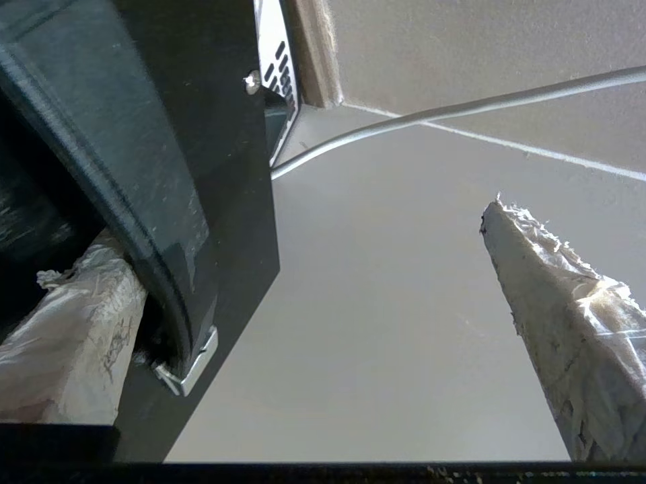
[request] Distance of the point at x=322, y=319 relative to the point at x=517, y=431?
(A) 29.8 centimetres
(B) 19.7 centimetres
(C) 13.0 centimetres
(D) 45.1 centimetres
[reply] (B) 19.7 centimetres
[request] the depth at the point at x=218, y=403?
(A) 43.3 centimetres
(B) 74.4 centimetres
(C) 25.2 centimetres
(D) 127.9 centimetres
[reply] (A) 43.3 centimetres
[request] Distance from camera to the point at x=531, y=95: does it exceed 30 centimetres?
(A) Yes
(B) No
[reply] (A) Yes
[request] Looking at this photo, what's the depth of the point at x=400, y=380?
(A) 41.4 centimetres
(B) 152.1 centimetres
(C) 291.4 centimetres
(D) 79.3 centimetres
[reply] (A) 41.4 centimetres
